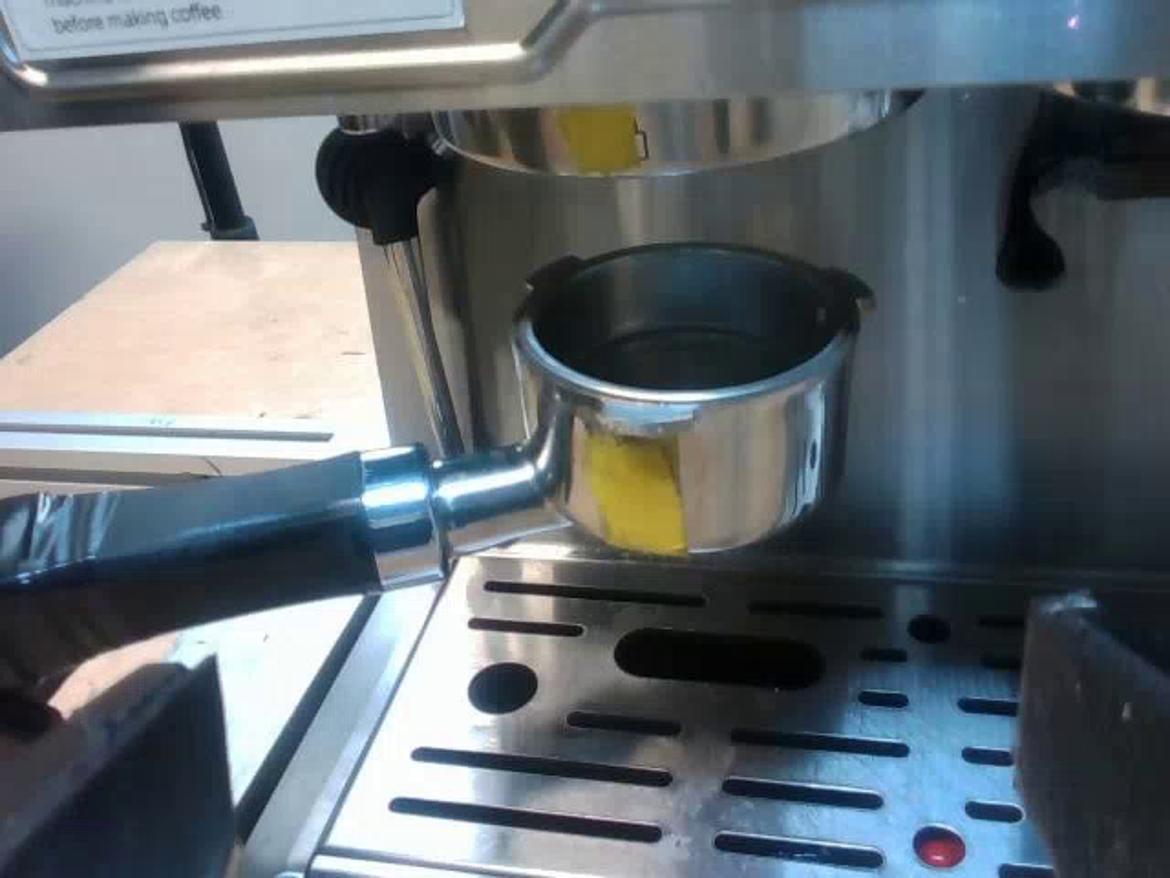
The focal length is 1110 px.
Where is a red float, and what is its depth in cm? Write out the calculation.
Location: (936, 847)
Opposite edges: (914, 847), (964, 847)
Apparent span = 964 - 914 = 50 px
Physical span ≈ 1.0 cm
Distance from the camera = focal length * physical span / apparent span = 1110 * 1.0 / 50 = 22.2 cm
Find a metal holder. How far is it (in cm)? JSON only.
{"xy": [686, 430], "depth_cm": 17.9}
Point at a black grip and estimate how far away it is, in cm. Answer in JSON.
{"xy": [375, 183], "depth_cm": 27.7}
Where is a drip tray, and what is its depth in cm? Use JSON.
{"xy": [732, 769], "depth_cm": 26.7}
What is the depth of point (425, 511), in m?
0.202
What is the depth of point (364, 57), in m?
0.156
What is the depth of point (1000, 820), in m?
0.251
